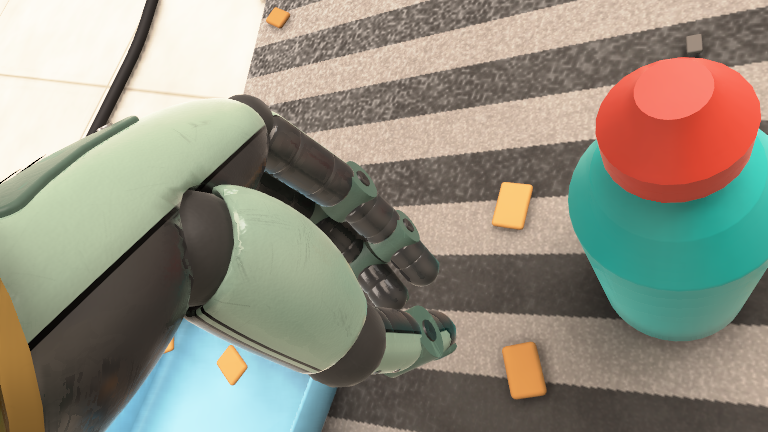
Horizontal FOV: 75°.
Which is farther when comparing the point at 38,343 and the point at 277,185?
the point at 277,185

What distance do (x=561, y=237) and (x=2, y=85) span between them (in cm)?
93.0

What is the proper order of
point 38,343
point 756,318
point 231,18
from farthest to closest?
point 231,18 → point 756,318 → point 38,343

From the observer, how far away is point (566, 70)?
0.336m

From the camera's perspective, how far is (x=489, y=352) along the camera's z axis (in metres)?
0.297

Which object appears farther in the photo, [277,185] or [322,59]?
[322,59]

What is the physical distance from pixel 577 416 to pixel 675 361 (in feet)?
0.185

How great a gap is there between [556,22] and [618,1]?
4.0 centimetres

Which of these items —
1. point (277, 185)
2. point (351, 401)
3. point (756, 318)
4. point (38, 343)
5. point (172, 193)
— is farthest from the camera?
point (351, 401)

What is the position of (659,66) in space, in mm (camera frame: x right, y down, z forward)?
(65, -35, 118)

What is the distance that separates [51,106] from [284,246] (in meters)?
0.794

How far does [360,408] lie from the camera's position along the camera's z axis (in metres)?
0.323

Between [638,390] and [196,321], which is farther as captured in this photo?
[638,390]

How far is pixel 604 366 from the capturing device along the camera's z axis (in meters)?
0.266

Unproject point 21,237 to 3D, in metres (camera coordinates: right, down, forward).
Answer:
(-0.041, 0.002, 0.056)

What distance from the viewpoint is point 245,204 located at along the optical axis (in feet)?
0.262

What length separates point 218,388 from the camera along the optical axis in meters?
0.380

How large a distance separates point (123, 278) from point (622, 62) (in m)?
0.334

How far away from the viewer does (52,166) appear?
0.222 feet

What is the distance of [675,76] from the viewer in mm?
115

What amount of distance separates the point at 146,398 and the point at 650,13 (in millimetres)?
466

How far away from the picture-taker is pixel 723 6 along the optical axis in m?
0.301

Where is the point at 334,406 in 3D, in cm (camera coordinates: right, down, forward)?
(-3.3, 12.6, 33.2)
